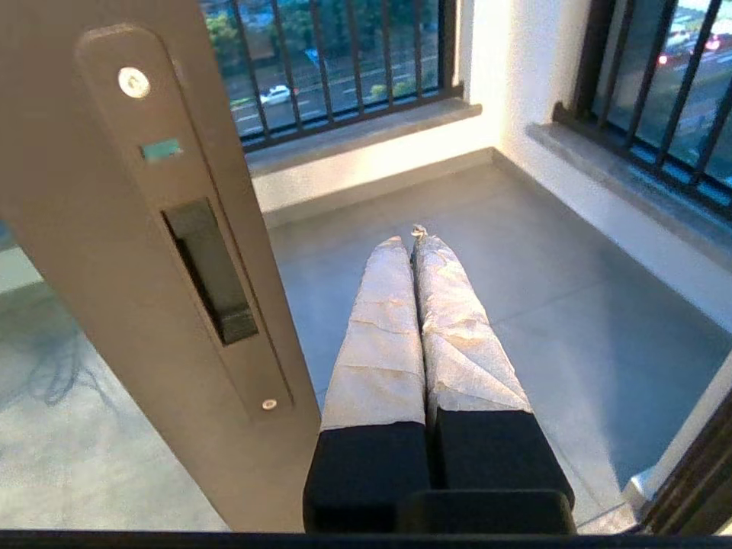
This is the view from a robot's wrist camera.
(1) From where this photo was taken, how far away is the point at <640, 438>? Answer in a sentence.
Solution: From the viewpoint of this photo, the point at <640, 438> is 1.26 meters away.
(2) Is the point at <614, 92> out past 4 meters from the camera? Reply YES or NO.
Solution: NO
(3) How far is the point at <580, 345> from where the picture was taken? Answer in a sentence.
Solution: The point at <580, 345> lies at roughly 1.48 meters from the camera.
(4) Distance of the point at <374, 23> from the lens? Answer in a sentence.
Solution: The camera is separated from the point at <374, 23> by 1.85 meters.
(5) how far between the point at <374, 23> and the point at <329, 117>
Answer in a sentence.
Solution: The 3D distance between the point at <374, 23> and the point at <329, 117> comes to 0.38 meters.
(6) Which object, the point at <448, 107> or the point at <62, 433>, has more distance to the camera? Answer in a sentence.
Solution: Of the point at <448, 107> and the point at <62, 433>, the one with the larger depth is the point at <448, 107>.
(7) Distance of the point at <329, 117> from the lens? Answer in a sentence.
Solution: Measured from the camera, the point at <329, 117> is 1.97 meters away.
